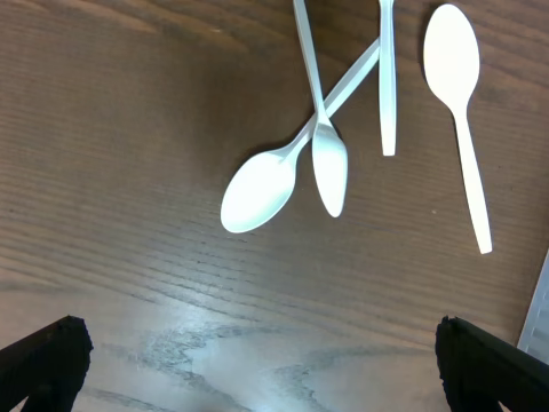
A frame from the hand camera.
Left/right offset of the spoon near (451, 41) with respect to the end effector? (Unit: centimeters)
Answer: 12.6 cm to the right
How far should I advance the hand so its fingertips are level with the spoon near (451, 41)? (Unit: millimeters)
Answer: 194 mm
